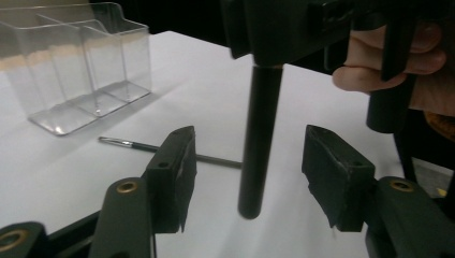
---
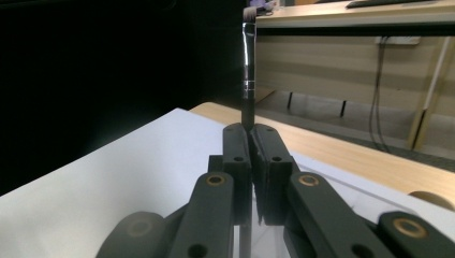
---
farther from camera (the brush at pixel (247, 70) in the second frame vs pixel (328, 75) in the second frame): Pixel (328, 75) in the second frame
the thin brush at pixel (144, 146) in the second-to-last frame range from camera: 8.6 inches
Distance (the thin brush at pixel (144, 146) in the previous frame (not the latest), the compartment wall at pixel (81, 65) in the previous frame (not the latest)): 3.6 inches
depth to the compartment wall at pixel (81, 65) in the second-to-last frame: 8.1 inches
